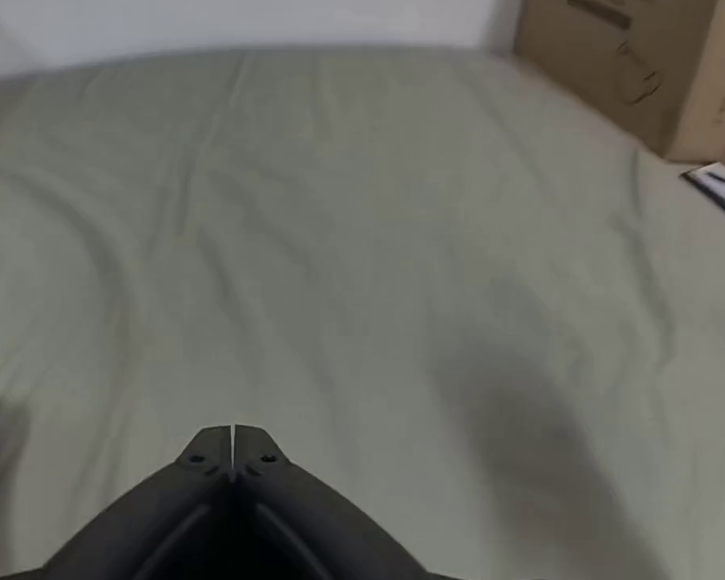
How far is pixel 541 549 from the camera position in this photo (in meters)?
0.283

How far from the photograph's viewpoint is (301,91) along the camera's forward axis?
2.466 ft

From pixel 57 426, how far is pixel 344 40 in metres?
1.061

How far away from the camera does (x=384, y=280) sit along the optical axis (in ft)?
1.455

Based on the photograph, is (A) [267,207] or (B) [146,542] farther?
(A) [267,207]

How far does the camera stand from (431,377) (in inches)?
14.71

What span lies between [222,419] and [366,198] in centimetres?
31.9

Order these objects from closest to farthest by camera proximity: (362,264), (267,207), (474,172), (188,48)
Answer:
(362,264) < (267,207) < (474,172) < (188,48)

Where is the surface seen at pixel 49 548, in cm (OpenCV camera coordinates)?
(-18.5, 17.8, 21.6)

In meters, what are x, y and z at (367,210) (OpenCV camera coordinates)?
(0.007, -0.090, 0.517)

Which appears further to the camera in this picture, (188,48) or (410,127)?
(188,48)

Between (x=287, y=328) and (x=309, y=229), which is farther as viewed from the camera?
(x=309, y=229)

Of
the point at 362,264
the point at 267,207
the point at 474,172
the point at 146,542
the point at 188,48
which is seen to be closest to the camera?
the point at 146,542

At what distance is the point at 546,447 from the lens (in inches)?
13.45

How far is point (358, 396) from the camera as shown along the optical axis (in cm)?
35.1

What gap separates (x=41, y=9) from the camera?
69.8 cm

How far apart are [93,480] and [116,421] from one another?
0.050m

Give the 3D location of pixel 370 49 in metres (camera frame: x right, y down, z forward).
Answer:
(0.045, -0.565, 0.990)

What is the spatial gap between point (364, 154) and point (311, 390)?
37.2cm

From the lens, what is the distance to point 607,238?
21.76 inches

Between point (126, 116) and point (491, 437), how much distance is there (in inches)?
26.80

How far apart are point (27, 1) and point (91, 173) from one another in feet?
2.105

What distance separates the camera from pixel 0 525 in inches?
8.40
